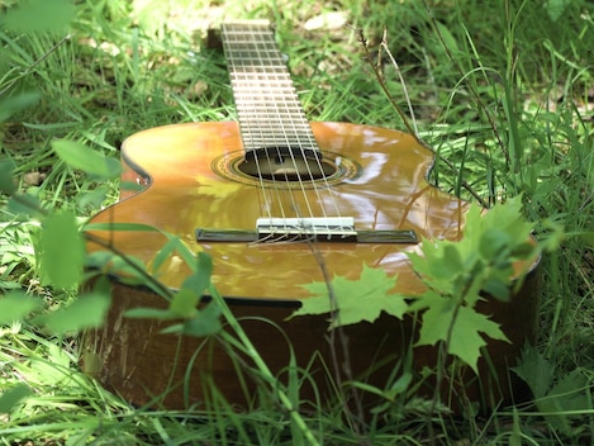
Question: Quick check: width of the acoustic guitar? No need to be exact.
Answer: 0.4 metres.

Question: Hey, which is nearer the camera, the guitar bridge or the guitar string at (253, 118)?
[1] the guitar string
[2] the guitar bridge
Answer: 2

Question: Between the guitar string at (253, 118) and the acoustic guitar at (281, 242), what's the distance?
[1] 0.3 metres
[2] 0.2 metres
Answer: 1

